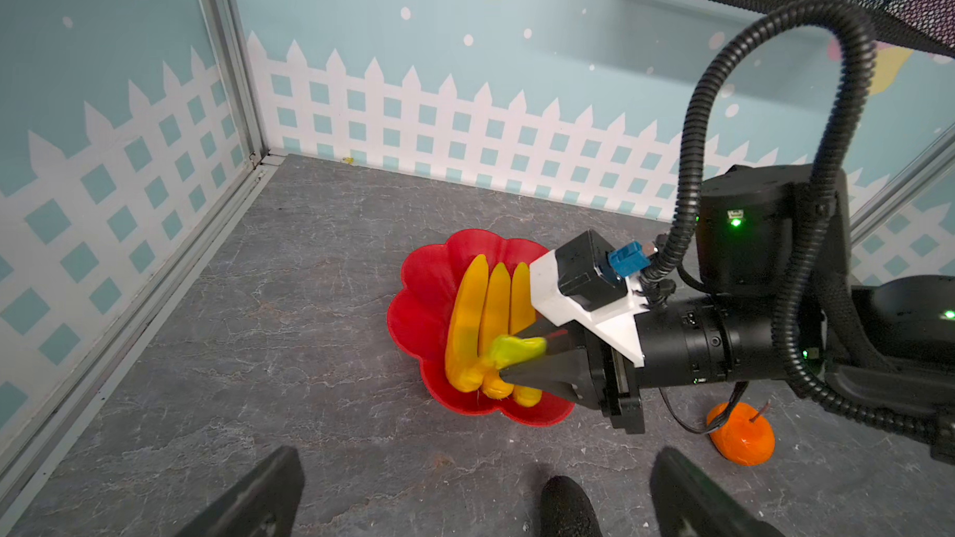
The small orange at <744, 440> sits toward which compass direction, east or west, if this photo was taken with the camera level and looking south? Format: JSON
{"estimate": "west"}
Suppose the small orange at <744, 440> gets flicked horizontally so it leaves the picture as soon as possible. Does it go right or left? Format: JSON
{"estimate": "right"}
